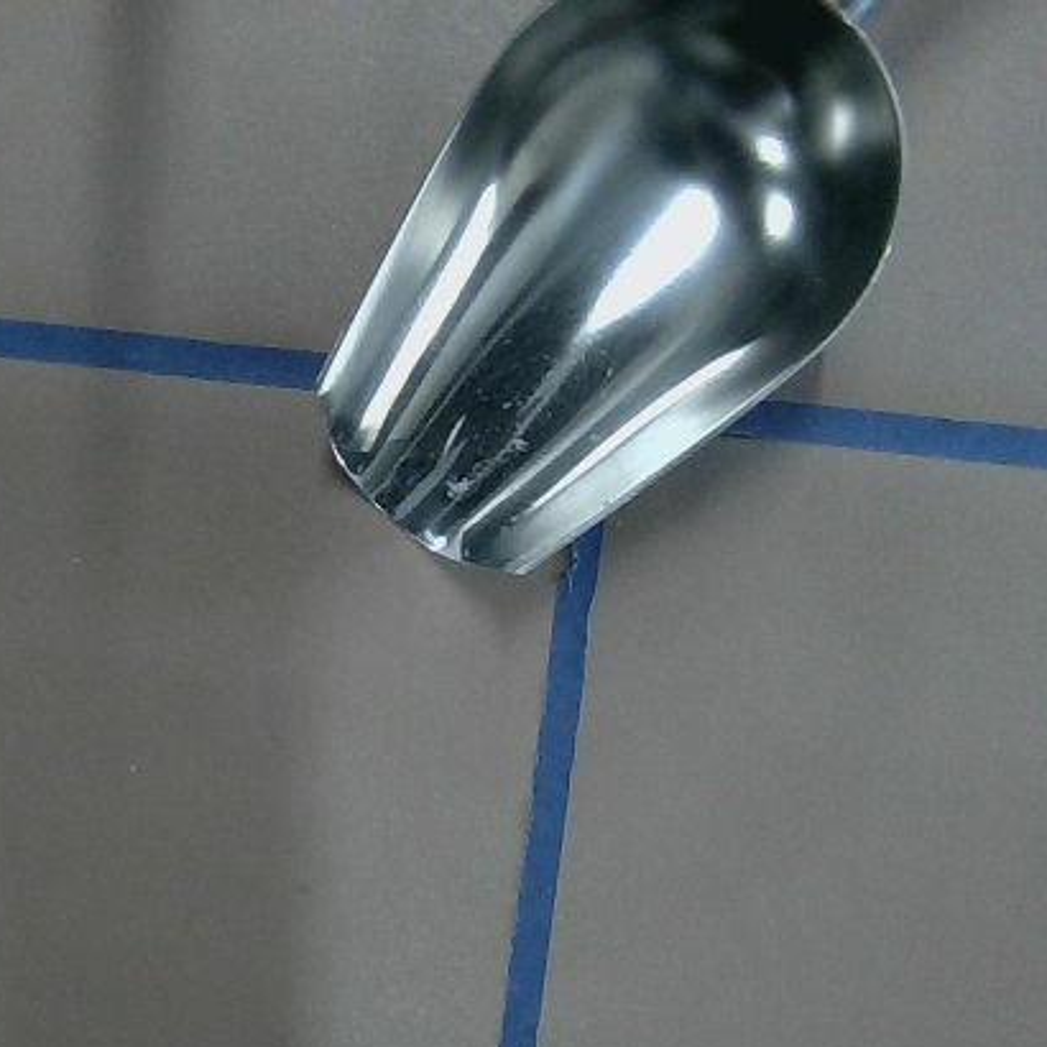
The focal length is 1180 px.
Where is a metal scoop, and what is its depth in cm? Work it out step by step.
Pixel: (647, 223)
Edges: (442, 151), (782, 378)
Apparent size = √((782 − 442)² + (378 − 151)²) = 409 px
Real size ≈ 9.3 cm
Depth = focal length × real size / apparent size = 1180 × 9.3 / 409 = 26.8 cm
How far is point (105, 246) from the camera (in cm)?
30.7
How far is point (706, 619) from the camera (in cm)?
30.7
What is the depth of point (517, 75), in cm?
26.4
